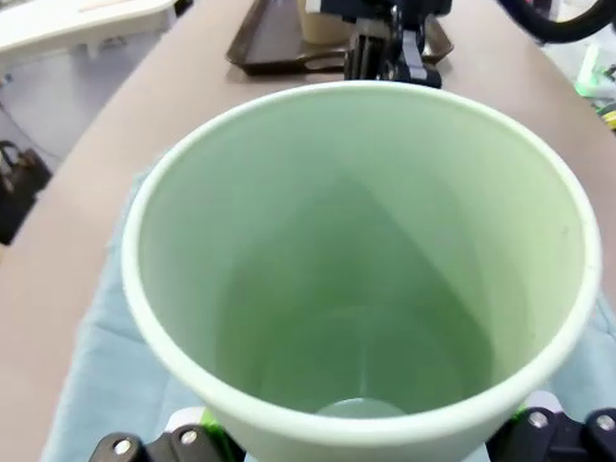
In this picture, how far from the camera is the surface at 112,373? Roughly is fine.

0.24 m

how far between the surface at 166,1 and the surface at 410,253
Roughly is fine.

1.07 m

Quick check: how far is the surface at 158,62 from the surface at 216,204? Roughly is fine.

0.59 m

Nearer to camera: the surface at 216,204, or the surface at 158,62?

The surface at 216,204

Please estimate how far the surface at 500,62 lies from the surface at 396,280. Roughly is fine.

0.52 m

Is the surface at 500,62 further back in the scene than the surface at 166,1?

No

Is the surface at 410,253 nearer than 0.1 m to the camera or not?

No

